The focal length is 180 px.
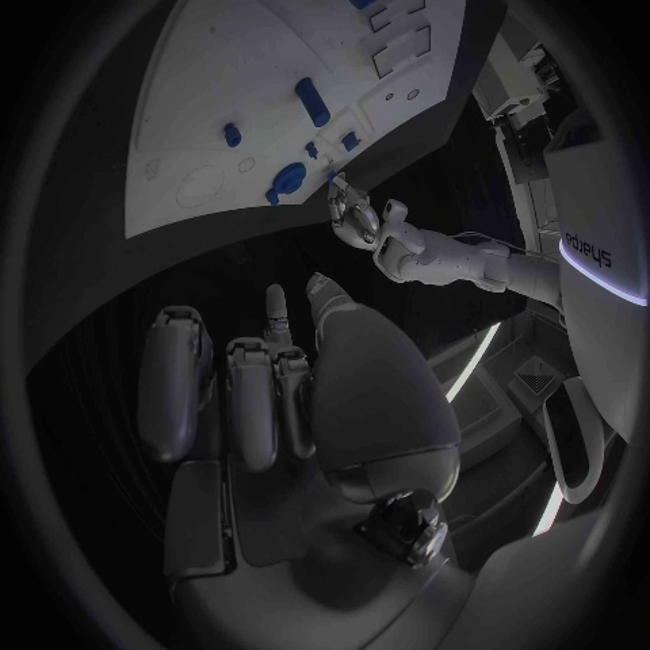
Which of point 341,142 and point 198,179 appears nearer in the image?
point 198,179

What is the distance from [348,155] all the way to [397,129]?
12.2 cm

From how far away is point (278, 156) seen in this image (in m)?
0.208

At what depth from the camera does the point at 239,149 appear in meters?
0.141

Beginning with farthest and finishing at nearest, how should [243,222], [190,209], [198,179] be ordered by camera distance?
1. [243,222]
2. [190,209]
3. [198,179]

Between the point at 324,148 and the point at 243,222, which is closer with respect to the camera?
the point at 324,148

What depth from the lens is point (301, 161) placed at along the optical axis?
0.254 meters

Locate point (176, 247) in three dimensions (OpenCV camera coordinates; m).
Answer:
(-0.243, -0.104, 0.236)

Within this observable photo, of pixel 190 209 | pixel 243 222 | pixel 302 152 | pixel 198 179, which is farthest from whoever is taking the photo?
pixel 243 222

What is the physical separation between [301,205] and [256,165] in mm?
265

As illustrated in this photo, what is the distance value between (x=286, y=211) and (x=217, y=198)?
25.1cm

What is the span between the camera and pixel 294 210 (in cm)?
46.1

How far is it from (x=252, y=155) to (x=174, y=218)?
121 millimetres

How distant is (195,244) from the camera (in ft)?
0.909

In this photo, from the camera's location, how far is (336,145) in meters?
0.244

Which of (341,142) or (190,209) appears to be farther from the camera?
(341,142)

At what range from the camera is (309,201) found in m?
0.454

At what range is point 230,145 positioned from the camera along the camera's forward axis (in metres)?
0.115

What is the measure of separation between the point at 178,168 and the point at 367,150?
378 millimetres

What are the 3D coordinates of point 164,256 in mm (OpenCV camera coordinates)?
(-266, -92, 230)

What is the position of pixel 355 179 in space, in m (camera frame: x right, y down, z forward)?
(0.104, -0.356, 0.487)

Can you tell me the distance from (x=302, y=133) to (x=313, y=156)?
40 mm

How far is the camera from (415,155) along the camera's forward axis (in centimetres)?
47.9
